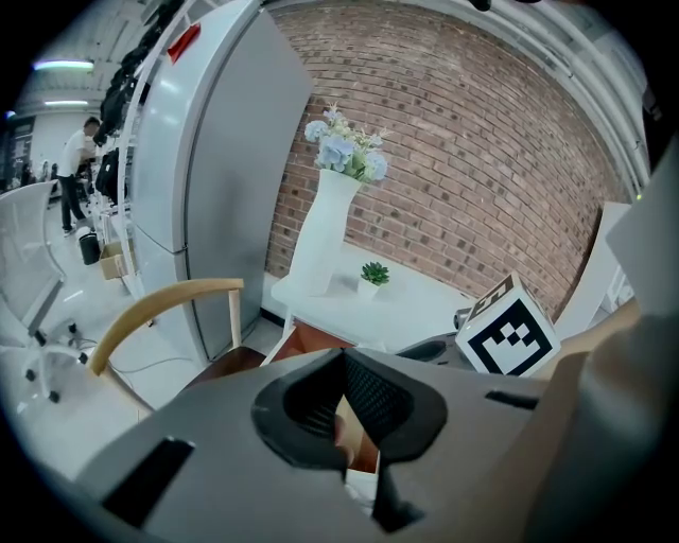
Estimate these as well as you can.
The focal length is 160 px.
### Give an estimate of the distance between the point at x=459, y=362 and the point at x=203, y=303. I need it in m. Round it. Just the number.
0.81

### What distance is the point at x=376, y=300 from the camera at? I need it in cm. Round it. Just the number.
40

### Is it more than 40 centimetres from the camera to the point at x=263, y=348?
yep

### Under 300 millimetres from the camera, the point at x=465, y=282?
nope

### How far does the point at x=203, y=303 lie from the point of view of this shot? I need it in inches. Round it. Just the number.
21

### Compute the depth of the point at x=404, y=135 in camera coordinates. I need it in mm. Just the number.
610

